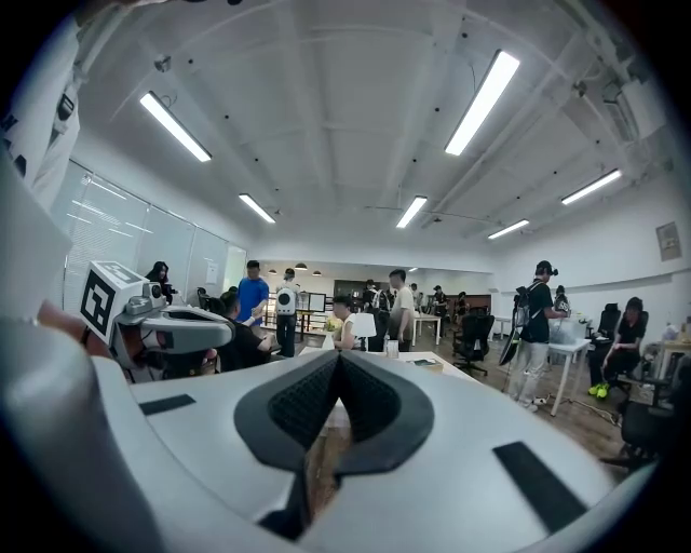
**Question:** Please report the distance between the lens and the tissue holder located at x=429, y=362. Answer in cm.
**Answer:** Approximately 92.4 cm.

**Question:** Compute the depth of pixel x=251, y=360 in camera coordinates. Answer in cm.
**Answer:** Approximately 122.2 cm.

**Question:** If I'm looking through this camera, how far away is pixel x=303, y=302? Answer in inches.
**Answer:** Approximately 155.8 in.

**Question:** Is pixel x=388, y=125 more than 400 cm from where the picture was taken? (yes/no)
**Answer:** No.

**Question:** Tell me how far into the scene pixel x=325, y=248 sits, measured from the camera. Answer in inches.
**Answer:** Approximately 185.5 in.

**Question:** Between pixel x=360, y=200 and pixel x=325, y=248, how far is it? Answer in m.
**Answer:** Approximately 1.670 m.

